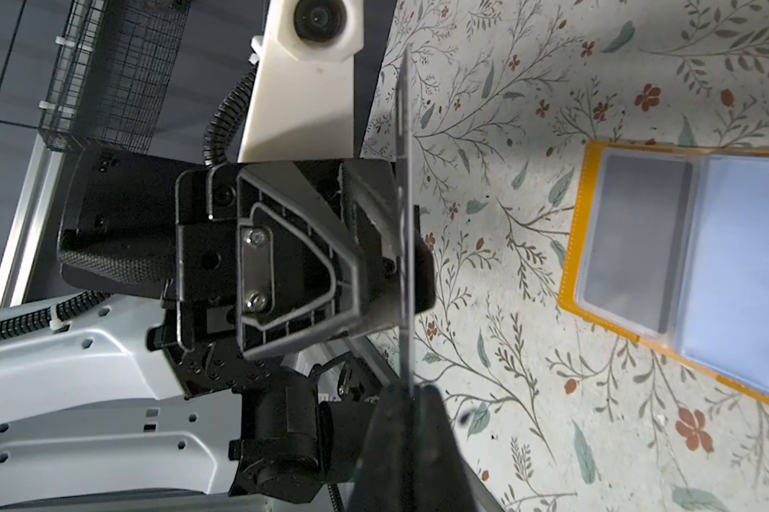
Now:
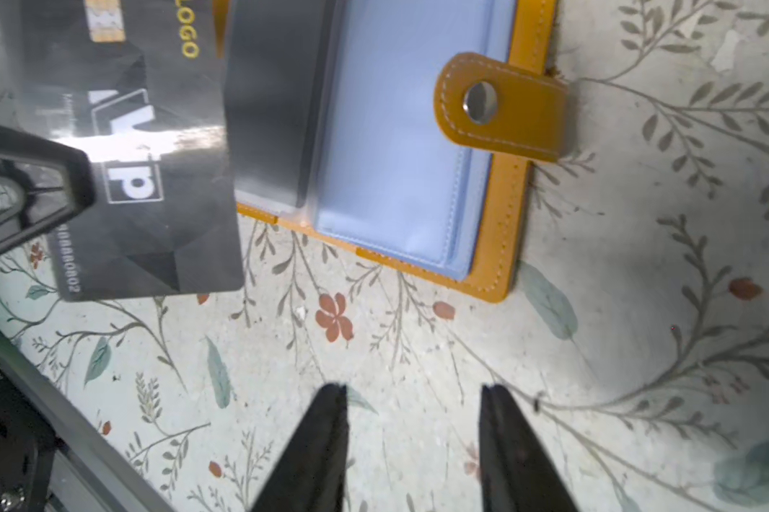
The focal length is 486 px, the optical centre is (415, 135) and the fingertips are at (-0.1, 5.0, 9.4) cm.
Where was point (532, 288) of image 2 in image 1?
out of view
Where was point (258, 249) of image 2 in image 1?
[620, 359]
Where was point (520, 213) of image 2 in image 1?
out of view
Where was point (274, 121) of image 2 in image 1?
[638, 264]
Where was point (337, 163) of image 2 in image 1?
[696, 304]
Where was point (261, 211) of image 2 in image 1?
[624, 329]
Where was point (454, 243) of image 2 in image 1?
out of view
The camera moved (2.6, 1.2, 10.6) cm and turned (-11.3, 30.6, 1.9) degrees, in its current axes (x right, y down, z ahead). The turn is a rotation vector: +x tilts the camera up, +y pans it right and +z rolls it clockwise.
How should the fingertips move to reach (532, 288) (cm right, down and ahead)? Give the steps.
In image 1: out of view, so can't triangulate
Estimated depth ≈ 15.0 cm
Right of the camera ≈ 3.6 cm
Down from the camera ≈ 4.4 cm
Offset = (right, down, depth) - fingertips = (3.6, 4.4, 15.0) - (-0.1, 5.0, 9.4) = (3.7, -0.6, 5.6) cm
Would the fingertips close on that exact spot? no
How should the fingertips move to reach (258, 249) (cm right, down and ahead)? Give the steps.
In image 1: (620, 359)
Lens distortion: small
Without the rotation = (620, 359) rotated by (11.3, -30.6, -1.9) degrees = (349, 237)
Shift in x = 349 - 258 = 91 px
Pixels from centre = 349 - 415 = -66 px
Depth = (focal length · move right - pixels from centre · move ahead) / shift = (486 · 2.6 - (-66) · 10.6) / 91 = (1263.6 - (-699.6)) / 91 = 1963.2 / 91 = 21.6 cm
Right of the camera ≈ -7.0 cm
Down from the camera ≈ 4.7 cm
Offset = (right, down, depth) - fingertips = (-7.0, 4.7, 21.6) - (-0.1, 5.0, 9.4) = (-6.9, -0.3, 12.2) cm
Would the fingertips close on that exact spot? no
